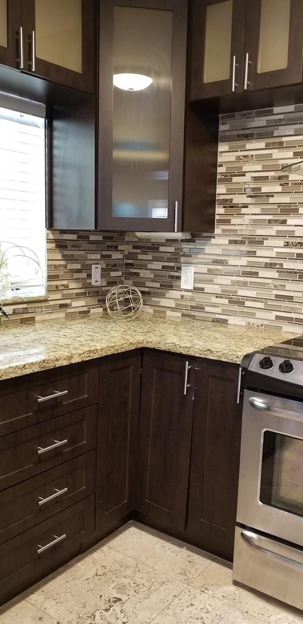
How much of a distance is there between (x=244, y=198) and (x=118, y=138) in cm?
68

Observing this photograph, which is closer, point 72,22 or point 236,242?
point 72,22

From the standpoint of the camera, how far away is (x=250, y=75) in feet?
7.03

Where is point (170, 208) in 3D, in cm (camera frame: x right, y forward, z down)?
(9, 240, -49)

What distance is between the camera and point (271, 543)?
189 centimetres

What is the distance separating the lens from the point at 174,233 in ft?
8.46

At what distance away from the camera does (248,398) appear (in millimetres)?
1899

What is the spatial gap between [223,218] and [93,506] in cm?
150

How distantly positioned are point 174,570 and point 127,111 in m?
1.99

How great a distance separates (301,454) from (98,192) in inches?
55.0

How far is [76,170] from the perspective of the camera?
238 cm

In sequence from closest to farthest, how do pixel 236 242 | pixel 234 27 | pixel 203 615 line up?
pixel 203 615 < pixel 234 27 < pixel 236 242

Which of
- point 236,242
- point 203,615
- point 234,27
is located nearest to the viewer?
point 203,615

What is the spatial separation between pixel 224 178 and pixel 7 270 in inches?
45.9

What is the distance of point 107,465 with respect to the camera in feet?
7.15

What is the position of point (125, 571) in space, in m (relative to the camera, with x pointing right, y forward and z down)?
(-0.10, 2.04, 1.04)

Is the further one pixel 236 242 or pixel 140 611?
pixel 236 242

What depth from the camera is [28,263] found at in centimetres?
246

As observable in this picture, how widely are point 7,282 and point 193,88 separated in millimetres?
1231

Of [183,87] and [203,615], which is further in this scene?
[183,87]

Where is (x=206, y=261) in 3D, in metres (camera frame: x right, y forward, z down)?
(0.29, 2.67, -0.27)

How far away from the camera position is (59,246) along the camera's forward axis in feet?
8.45

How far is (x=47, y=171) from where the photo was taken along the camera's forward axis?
248 cm
